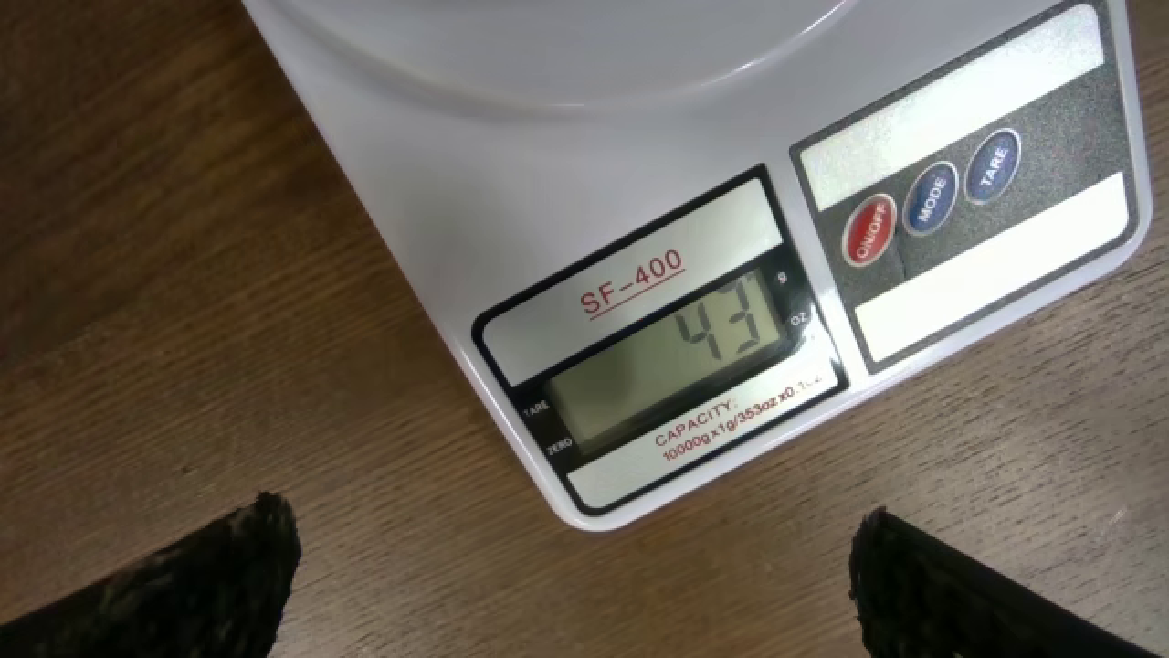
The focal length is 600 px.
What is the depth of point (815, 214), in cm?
12.3
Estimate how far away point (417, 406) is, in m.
0.147
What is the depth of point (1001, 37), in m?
0.116
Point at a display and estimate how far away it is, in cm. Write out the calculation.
Location: (724, 328)
Endpoints: (563, 419), (769, 301)
Size in pixels = sqrt((769 - 563)**2 + (419 - 301)**2) = 237 px
Physical size ~ 5.1 cm
Depth = focal length * physical size / size in pixels = 600 * 5.1 / 237 = 12.9 cm
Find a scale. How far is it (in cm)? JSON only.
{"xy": [724, 201], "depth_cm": 11.9}
